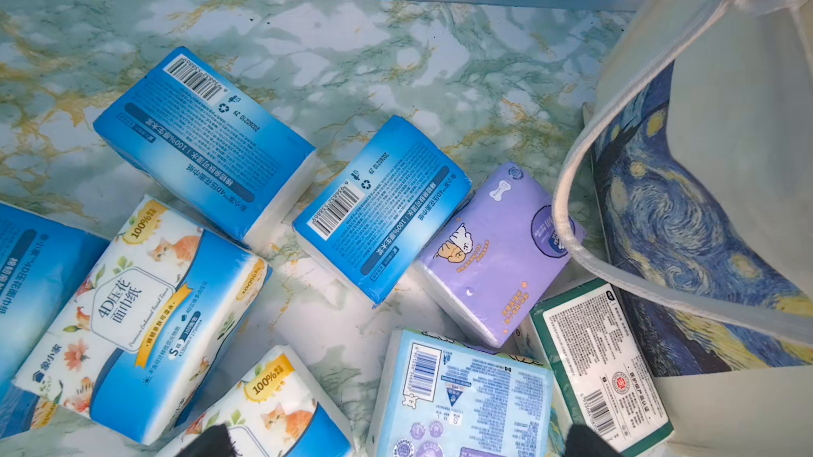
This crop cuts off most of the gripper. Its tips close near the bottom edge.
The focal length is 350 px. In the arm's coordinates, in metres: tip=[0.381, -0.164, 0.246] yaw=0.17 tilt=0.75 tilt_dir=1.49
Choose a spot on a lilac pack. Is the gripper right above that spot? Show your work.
Lilac pack: pixel (494, 257)
Where the gripper would land: (333, 373)
Error right in the image: about 0.125 m
Error up in the image: about 0.090 m
Image right, in the arm's axes = (cos(yaw), sin(yaw)) = (cos(0.17), sin(0.17)) = (0.986, 0.169)
Image up, in the arm's axes = (-sin(yaw), cos(yaw)) = (-0.169, 0.986)
Move = error right * image right + error up * image up = 0.125 * (0.986, 0.169) + 0.090 * (-0.169, 0.986) = (0.108, 0.110) m
Goal = tip + move = (0.381, -0.164) + (0.108, 0.110) = (0.489, -0.054) m
Length of the move = sqrt(0.108^2 + 0.110^2) = 0.154 m
Lined up (within 0.02 m)? 0.154 >= 0.02, so no
